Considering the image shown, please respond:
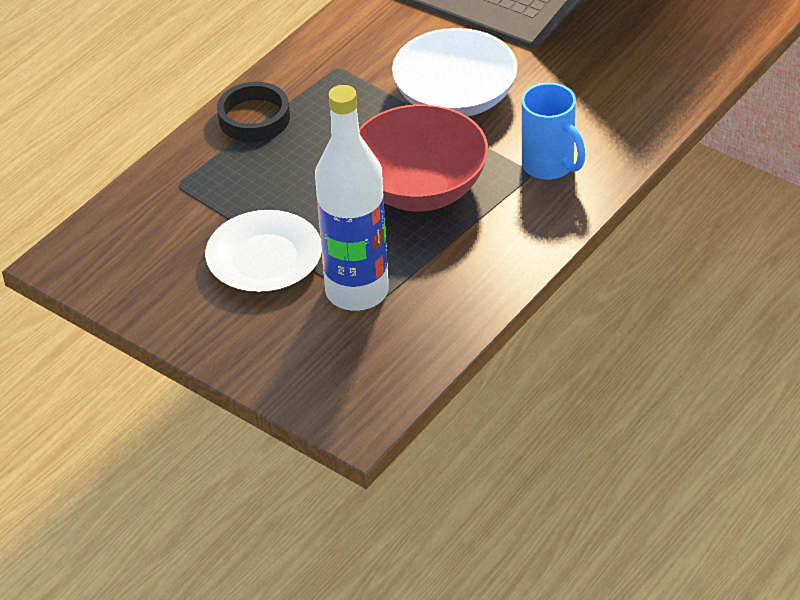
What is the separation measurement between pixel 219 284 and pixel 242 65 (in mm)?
1357

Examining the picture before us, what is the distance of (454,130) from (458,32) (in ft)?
0.63

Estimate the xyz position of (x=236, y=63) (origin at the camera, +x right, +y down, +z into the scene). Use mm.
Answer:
(-299, -432, 3796)

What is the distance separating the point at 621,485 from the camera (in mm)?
3070

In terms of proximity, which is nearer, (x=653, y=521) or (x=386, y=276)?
(x=386, y=276)

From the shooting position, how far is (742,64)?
2.75m

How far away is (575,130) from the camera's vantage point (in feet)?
8.32

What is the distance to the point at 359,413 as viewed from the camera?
2.35 m

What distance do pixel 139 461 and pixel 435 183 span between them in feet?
2.60

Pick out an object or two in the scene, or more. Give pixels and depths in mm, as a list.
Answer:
- mug (550, 132): 2550 mm

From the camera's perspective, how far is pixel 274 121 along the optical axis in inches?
105.00

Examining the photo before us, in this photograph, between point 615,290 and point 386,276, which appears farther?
point 615,290

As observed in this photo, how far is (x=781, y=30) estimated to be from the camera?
2.80 metres

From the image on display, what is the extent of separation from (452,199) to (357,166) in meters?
0.24

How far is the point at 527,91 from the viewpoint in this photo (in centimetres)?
256.9

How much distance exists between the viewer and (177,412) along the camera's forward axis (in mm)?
3204

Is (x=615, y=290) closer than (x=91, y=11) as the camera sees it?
Yes

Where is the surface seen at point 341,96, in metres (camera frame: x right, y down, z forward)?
(-0.064, -0.222, 2.266)
